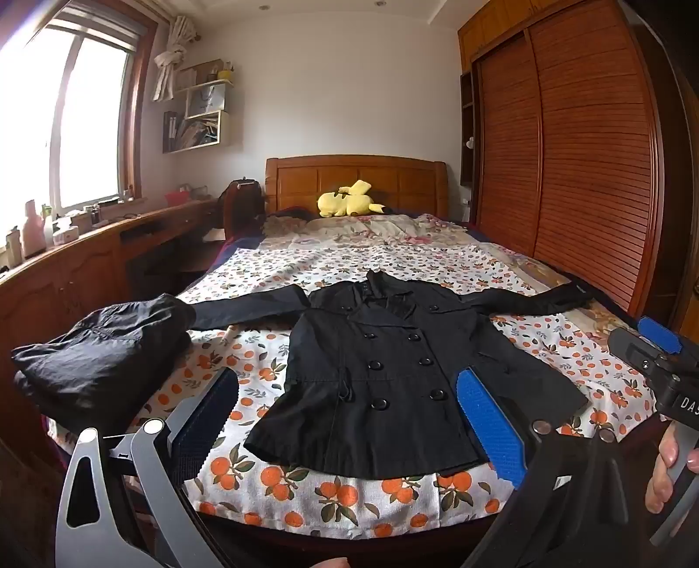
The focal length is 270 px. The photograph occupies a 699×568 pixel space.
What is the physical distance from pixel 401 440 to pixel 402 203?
2009 mm

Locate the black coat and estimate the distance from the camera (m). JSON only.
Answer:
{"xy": [393, 372], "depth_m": 0.458}

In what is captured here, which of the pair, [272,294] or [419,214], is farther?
[419,214]

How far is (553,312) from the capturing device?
2.011 ft

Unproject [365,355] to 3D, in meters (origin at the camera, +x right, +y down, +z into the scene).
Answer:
(0.035, 0.117, 0.508)

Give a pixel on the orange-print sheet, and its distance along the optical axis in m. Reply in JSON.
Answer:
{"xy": [350, 494], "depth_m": 0.244}

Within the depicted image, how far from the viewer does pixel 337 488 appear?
24.9cm

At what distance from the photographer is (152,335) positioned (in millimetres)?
384

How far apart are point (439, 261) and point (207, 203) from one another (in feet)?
5.930

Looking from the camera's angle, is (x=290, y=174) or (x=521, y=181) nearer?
(x=521, y=181)

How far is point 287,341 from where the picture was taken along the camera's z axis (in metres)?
0.568

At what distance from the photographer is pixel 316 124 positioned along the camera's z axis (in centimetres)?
190.2

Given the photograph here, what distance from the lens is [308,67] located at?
5.493 ft

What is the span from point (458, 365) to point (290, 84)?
240.6 cm

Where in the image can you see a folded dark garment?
(101,354)

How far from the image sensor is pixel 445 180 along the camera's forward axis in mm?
2038

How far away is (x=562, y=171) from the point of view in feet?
2.743

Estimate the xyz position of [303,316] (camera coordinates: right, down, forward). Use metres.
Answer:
(-0.101, 0.050, 0.609)

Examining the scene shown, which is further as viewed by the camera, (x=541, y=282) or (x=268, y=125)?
(x=268, y=125)

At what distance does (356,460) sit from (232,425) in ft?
0.586
